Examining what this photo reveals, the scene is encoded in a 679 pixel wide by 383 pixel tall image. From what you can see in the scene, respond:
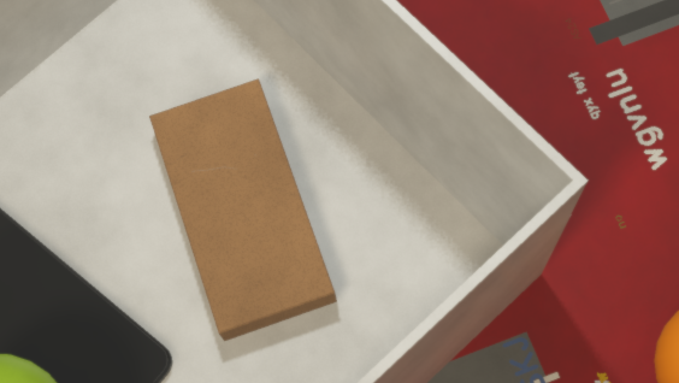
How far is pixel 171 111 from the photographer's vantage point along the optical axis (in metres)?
0.681

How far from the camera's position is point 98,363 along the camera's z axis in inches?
25.84

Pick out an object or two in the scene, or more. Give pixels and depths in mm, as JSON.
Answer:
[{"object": "phone", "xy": [35, 318], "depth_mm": 665}, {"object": "box", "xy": [242, 210], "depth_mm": 662}]

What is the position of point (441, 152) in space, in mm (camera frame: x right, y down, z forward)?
(54, -21, 639)

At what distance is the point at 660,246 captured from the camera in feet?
2.210

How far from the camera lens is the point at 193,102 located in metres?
0.682

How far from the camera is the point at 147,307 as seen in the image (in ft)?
2.207

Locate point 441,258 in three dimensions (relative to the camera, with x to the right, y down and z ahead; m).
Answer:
(0.057, 0.037, 0.674)

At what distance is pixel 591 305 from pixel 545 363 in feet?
0.136

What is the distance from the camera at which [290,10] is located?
0.675m

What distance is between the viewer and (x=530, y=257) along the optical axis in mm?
567

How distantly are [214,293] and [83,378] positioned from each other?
3.40 inches

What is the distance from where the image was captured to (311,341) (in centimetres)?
66.3
